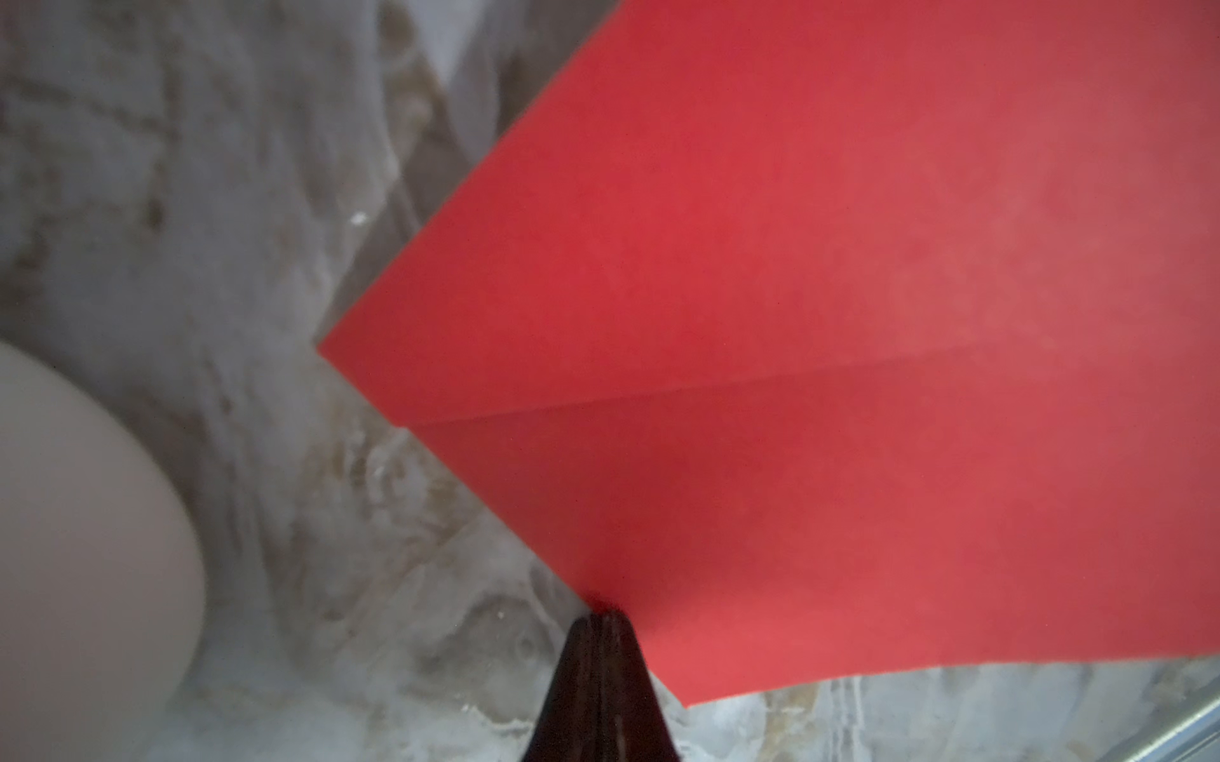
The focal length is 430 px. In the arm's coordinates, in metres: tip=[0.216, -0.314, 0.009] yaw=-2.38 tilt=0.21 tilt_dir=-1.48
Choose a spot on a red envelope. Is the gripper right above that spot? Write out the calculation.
Red envelope: pixel (794, 329)
Spot straight below the gripper: (602, 637)
Gap right in the image ≈ 0.030 m
Gap up in the image ≈ 0.066 m
Image right, in the arm's axes = (cos(yaw), sin(yaw)) = (cos(-2.38), sin(-2.38)) = (-0.724, -0.690)
Image up, in the arm's axes = (-sin(yaw), cos(yaw)) = (0.690, -0.724)
Move = gap right × image right + gap up × image up = 0.030 × (-0.724, -0.690) + 0.066 × (0.690, -0.724) = (0.024, -0.068) m
Target = tip + move = (0.216, -0.314) + (0.024, -0.068) = (0.240, -0.382) m
Distance to move = √(0.024² + (-0.068)²) = 0.072 m
Lined up (within 0.02 m)? 0.072 ≥ 0.02, so no
